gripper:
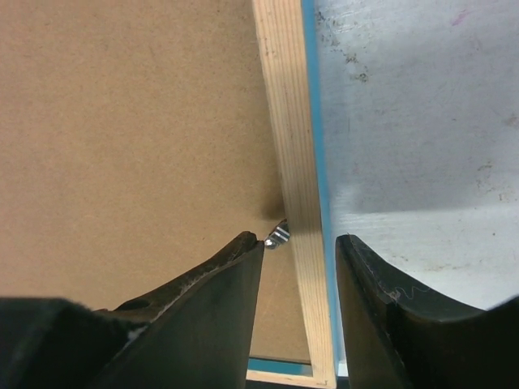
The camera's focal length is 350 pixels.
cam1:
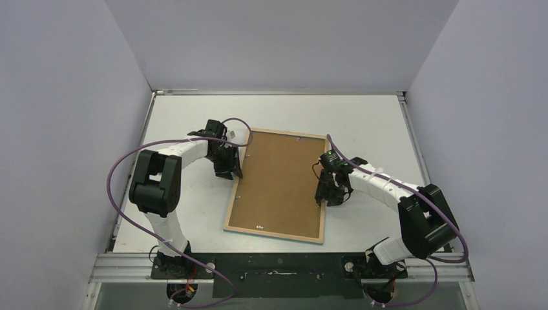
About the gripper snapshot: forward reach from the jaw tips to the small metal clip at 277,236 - 0.3 in
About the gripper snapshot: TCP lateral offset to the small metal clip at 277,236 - 0.4 in to the left
